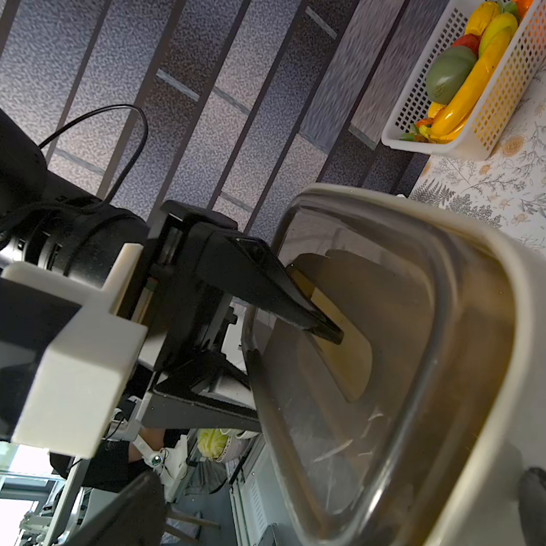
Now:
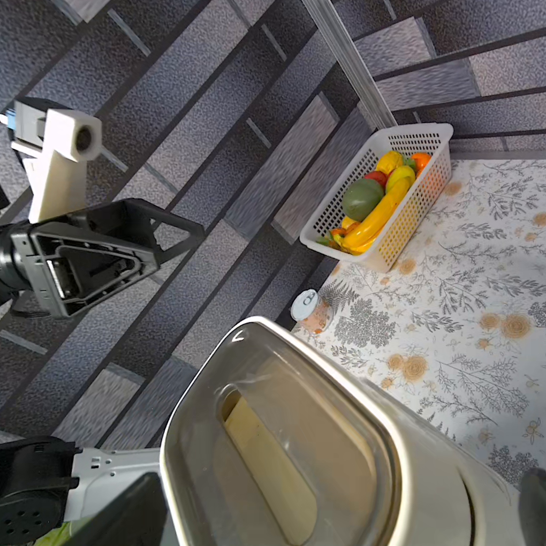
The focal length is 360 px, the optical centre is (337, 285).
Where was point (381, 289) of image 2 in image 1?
[481, 180]
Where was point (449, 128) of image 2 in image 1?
out of view
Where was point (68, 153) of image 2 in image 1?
moved
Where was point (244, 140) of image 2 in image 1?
[307, 36]
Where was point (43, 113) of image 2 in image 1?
moved
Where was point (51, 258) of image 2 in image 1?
moved
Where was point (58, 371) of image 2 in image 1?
hidden
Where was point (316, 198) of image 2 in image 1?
[395, 89]
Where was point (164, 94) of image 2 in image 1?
[216, 2]
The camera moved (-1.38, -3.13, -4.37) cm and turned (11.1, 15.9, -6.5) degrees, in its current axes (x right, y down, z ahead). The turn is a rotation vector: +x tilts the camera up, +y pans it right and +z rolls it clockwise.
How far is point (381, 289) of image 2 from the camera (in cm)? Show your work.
In image 1: (481, 180)
Lens distortion: small, but non-square pixels can throw off triangulation
Depth: about 75.6 cm
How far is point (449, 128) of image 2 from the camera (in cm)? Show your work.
In image 1: out of view, so can't triangulate
Depth: about 74.7 cm
